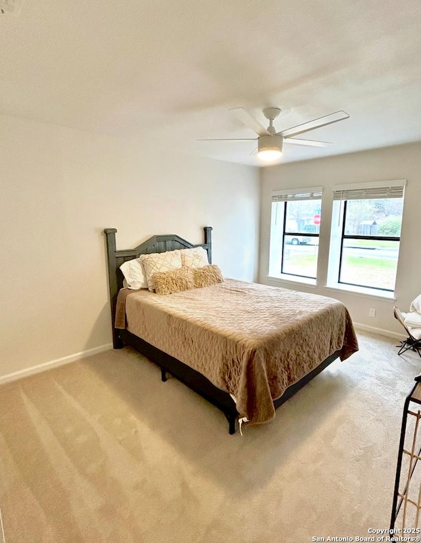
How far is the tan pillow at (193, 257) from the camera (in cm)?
373.2
